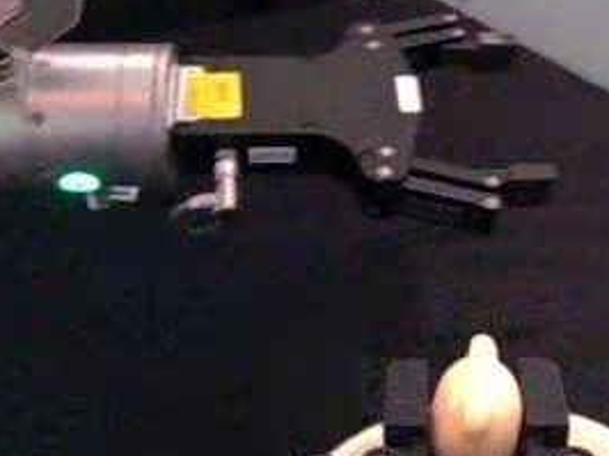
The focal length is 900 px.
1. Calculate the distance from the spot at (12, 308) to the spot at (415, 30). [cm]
Looks like 24.1 centimetres.
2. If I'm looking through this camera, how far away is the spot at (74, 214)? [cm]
It's 54.9 centimetres away.
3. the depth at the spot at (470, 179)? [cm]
33.9 centimetres.
